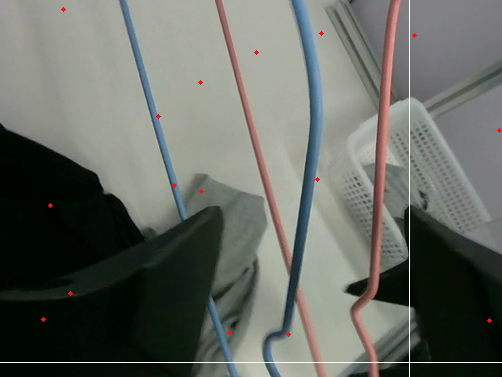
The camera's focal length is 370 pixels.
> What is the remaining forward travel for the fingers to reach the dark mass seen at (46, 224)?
8.5cm
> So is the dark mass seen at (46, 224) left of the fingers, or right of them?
left
